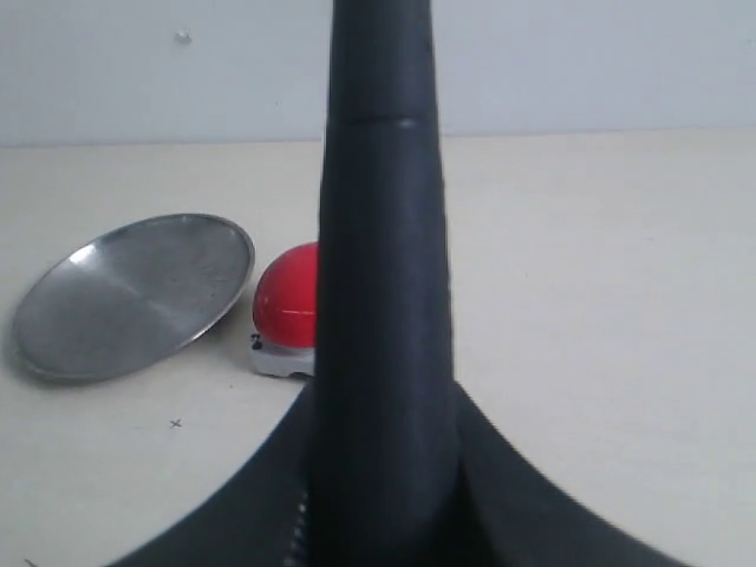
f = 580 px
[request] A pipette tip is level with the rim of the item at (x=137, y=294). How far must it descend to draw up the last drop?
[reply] 0.014 meters.
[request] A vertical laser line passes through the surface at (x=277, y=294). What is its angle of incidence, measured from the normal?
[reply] 39 degrees.
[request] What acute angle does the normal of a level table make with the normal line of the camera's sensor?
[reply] 49 degrees.
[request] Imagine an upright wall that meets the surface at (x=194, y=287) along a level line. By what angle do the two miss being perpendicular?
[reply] 3 degrees.
